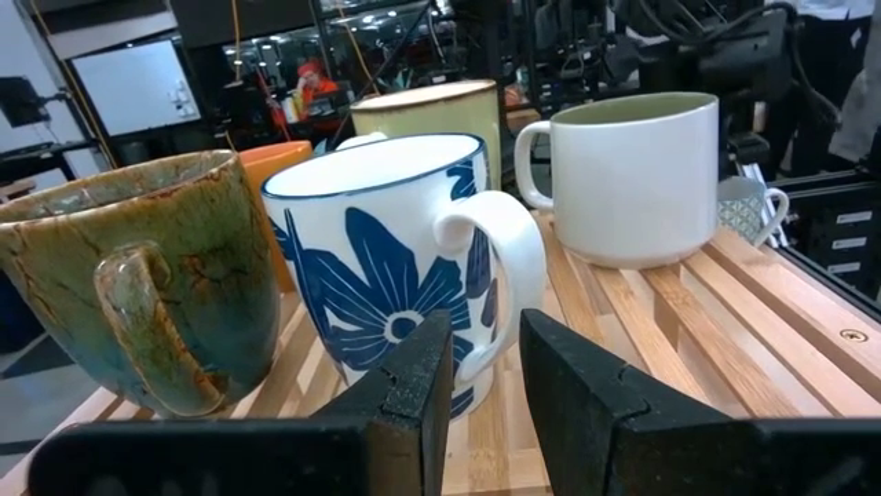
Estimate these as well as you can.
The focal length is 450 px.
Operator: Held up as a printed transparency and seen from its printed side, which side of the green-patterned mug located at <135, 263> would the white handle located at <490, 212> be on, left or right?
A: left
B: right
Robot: B
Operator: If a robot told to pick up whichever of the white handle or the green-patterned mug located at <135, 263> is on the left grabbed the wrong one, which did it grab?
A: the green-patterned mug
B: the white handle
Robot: B
